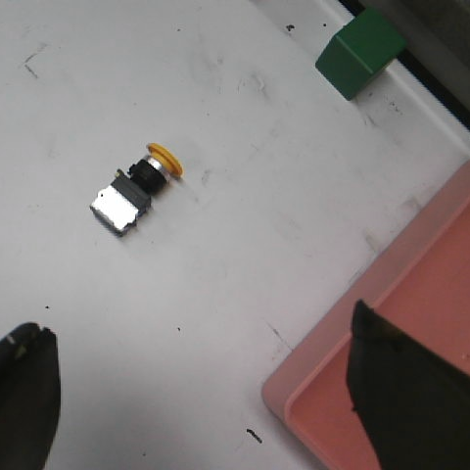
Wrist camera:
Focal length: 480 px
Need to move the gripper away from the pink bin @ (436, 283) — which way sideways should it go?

Left.

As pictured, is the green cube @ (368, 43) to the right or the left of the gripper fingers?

Right.

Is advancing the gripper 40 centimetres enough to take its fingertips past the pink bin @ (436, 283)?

Yes.

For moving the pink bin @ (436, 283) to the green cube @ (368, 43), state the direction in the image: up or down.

Up.

